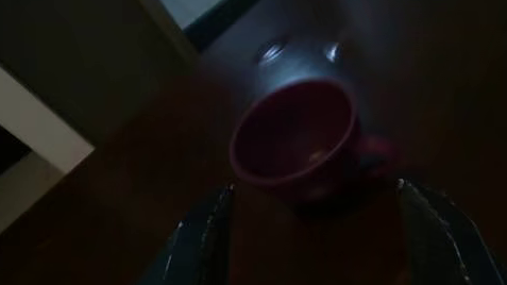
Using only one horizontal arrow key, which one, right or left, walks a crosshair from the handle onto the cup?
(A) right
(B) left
(B)
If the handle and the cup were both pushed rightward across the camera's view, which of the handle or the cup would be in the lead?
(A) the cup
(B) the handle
(B)
